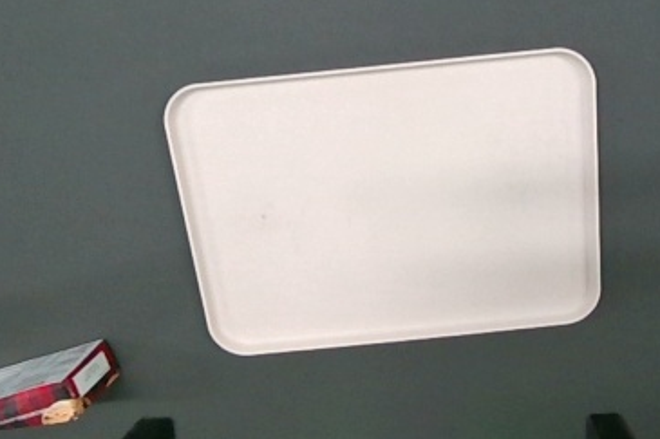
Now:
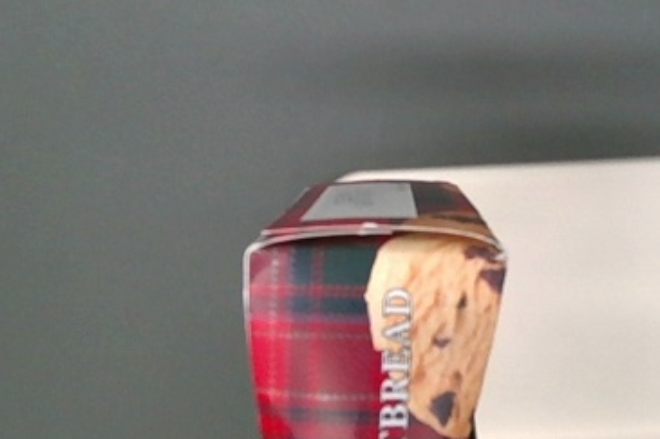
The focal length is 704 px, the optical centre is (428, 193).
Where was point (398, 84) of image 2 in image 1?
[214, 0]
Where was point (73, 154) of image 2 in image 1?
out of view
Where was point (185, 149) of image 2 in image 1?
[44, 64]
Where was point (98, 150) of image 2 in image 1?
out of view
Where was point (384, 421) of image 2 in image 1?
out of view
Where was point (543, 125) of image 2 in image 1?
[340, 32]
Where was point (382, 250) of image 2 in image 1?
out of view
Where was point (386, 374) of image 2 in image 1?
out of view
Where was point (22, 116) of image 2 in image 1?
out of view
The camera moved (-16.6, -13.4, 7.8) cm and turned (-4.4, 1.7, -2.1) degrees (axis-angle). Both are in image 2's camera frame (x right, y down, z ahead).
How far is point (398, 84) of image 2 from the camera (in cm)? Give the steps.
Match in image 1: (214, 0)
Lens distortion: small
With the camera's turn undone = (214, 0) rotated by (4.4, -1.7, 2.1) degrees = (194, -70)
Disparity in x = 194 − 398 = -204 px
Pixels from centre = 194 − 428 = -234 px
Depth = (focal length × move right − pixels from centre × move ahead) / disparity = (704 × (-16.6) − (-234) × 7.8) / (-204) = (-11686.4 − (-1825.2)) / (-204) = -9861.2 / (-204) = 48.3 cm
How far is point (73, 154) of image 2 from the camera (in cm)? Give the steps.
Match in image 1: out of view, so can't triangulate
Estimated depth ≈ 49.1 cm
